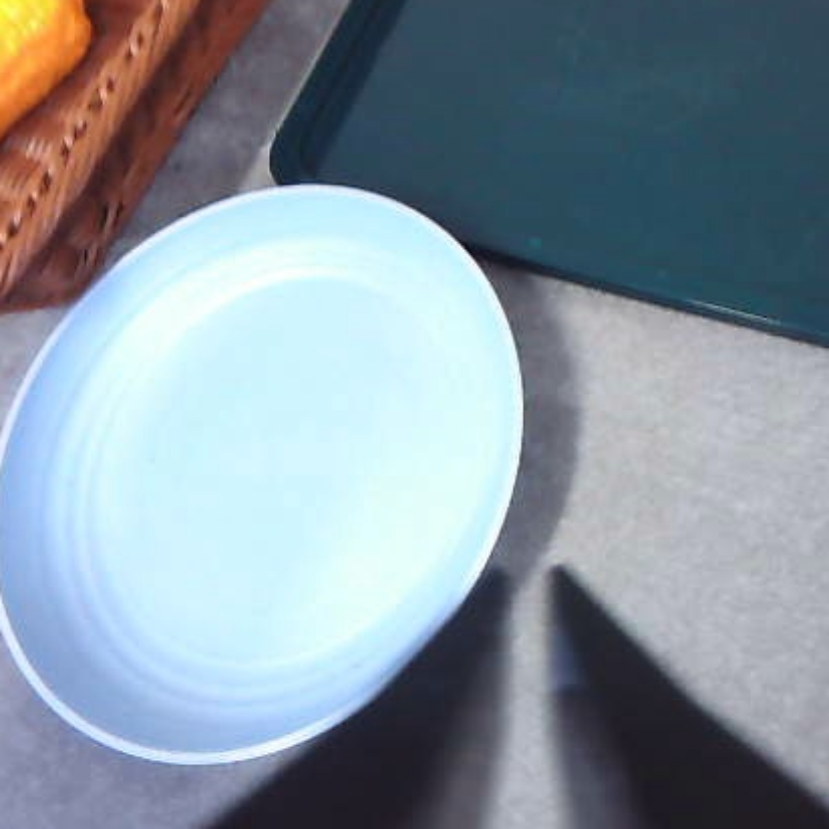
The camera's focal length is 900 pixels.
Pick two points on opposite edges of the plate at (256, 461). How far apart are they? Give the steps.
Real size ≈ 19.3 cm
Edge pixels: (42, 698), (460, 248)
Size in pixels = √((460 − 42)² + (698 − 248)²) = 614 px
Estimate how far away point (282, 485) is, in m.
0.32
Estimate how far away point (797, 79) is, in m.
0.32
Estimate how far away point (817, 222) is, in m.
0.30
